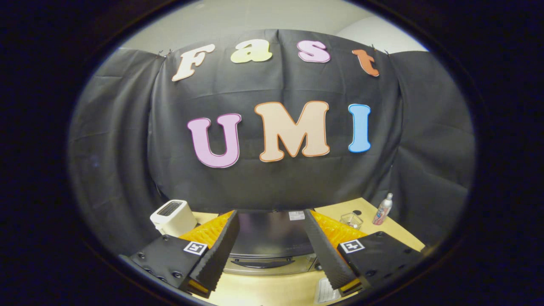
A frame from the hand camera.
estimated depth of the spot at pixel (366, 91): 0.601 m
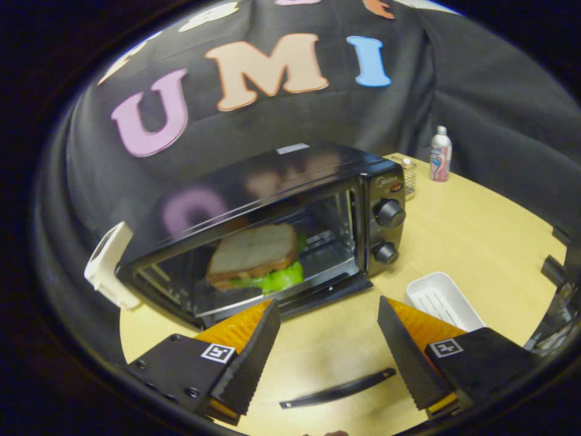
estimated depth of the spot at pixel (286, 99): 0.526 m
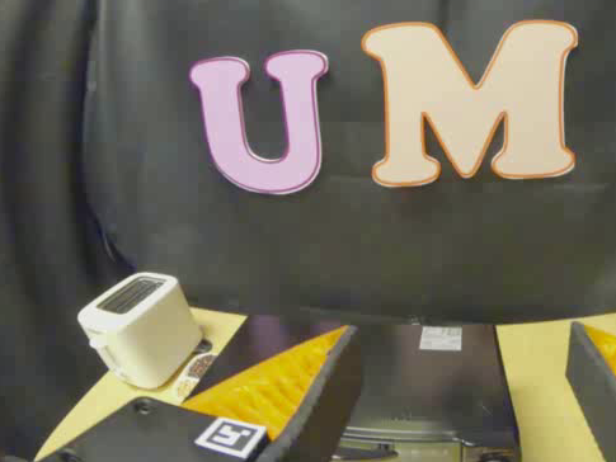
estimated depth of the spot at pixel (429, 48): 0.594 m
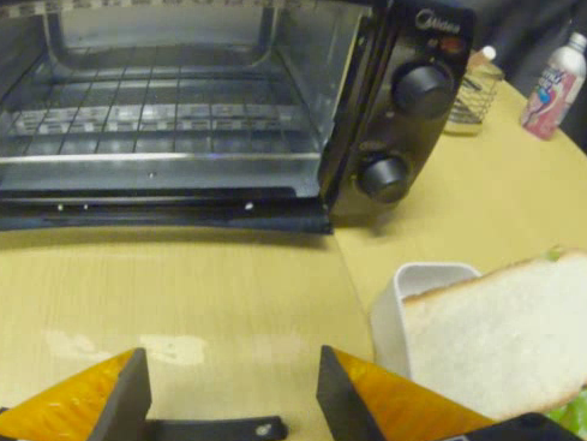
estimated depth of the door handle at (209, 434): 0.161 m
